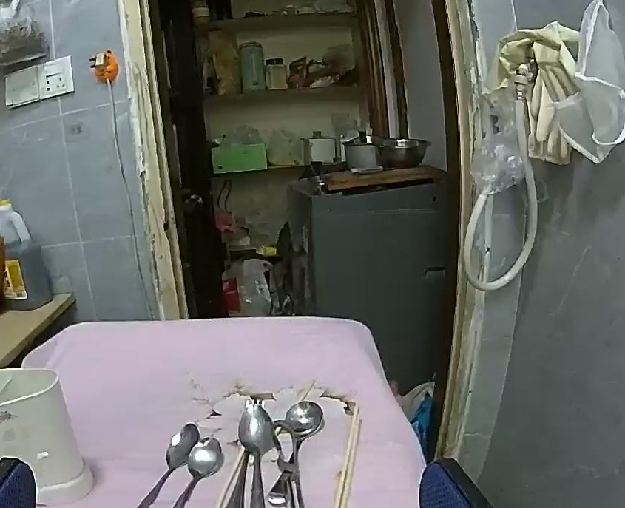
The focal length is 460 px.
Input: Camera-to-surface at (180, 235) range? Reply in plain English.
Output: That's 106.2 cm.
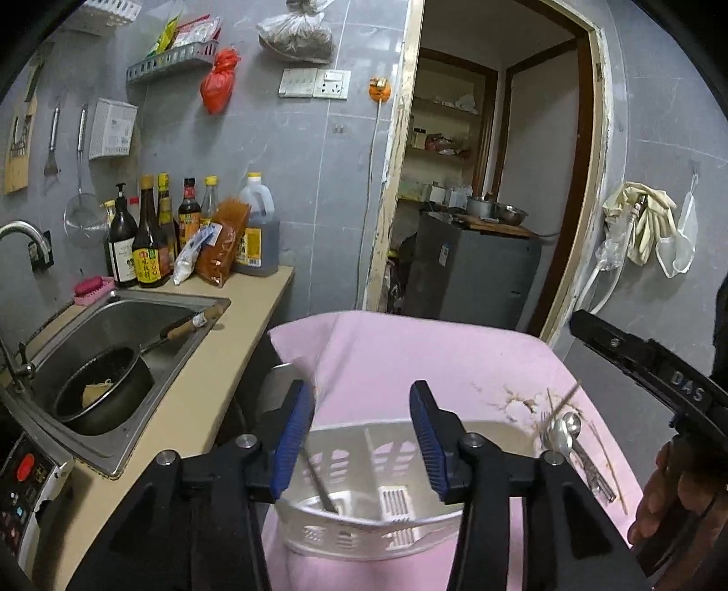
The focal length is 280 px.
Input: Camera-to-surface at (489, 239) range? Reply in plain English.
Output: That's 109.1 cm.
